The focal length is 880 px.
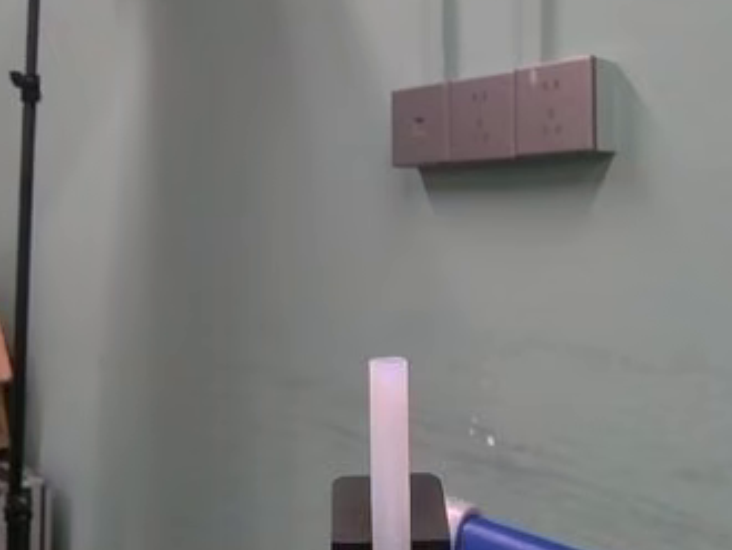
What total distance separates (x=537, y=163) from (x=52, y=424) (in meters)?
1.31

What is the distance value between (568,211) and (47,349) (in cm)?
132.0

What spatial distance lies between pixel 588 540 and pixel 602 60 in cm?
44.4

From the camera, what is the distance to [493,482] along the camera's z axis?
3.052 ft

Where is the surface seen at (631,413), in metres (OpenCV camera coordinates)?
(0.237, 0.123, 0.807)

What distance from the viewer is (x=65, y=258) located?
174.5 centimetres

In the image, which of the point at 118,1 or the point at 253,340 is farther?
the point at 118,1

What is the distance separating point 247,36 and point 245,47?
0.054ft

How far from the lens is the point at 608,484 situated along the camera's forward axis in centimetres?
82.7

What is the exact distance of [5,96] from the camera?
78.25 inches

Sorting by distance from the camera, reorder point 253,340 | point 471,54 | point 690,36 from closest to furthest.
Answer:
point 690,36 → point 471,54 → point 253,340

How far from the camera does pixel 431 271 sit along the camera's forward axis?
982 millimetres

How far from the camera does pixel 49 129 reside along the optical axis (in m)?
1.79

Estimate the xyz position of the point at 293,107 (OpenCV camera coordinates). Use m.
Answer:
(-0.098, -0.227, 1.162)

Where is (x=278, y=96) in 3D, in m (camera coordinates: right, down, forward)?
(-0.122, -0.247, 1.188)

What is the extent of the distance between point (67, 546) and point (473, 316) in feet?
3.90

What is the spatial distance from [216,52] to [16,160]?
0.86 metres

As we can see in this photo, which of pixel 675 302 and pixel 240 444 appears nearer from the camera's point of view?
pixel 675 302

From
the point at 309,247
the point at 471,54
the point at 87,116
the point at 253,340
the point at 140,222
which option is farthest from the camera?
the point at 87,116

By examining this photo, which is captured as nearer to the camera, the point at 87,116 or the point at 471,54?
the point at 471,54

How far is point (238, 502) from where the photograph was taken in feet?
4.23

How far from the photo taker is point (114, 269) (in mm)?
1579

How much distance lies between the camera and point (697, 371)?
0.76m
